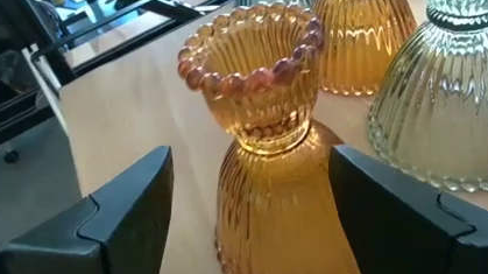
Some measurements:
(1) I'd like to know the vertical offset, gripper frame, from my fingers' line to the holder at (249, 190). Measure in centimetres.
Solution: 1.1 cm down
(2) how far is the holder at (249, 190) in front of gripper along the direction its pointing
Measure in centimetres.
Solution: Around 0.5 cm
